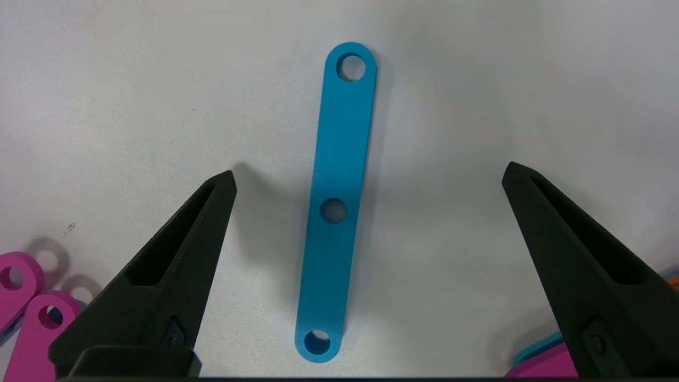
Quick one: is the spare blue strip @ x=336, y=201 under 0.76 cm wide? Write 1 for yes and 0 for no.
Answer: 0
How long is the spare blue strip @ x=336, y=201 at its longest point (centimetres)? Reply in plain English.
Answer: In real life, the spare blue strip @ x=336, y=201 is about 11.8 cm long.
